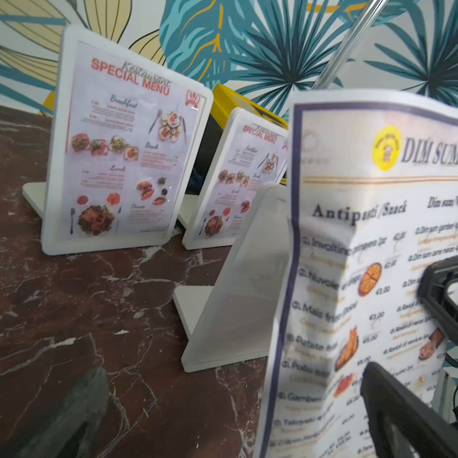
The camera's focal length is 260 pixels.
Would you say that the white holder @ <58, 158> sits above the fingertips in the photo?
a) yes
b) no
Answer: a
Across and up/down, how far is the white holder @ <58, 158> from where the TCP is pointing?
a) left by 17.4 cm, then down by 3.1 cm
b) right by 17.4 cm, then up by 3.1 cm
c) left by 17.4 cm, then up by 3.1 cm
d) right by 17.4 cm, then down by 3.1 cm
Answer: c
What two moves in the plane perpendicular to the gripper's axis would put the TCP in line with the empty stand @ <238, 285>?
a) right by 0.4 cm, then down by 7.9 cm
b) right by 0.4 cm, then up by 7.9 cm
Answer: a
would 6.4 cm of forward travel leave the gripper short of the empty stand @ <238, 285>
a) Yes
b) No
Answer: a
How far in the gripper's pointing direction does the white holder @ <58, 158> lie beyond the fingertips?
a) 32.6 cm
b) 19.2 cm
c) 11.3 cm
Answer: b
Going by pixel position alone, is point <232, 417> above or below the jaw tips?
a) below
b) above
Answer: a
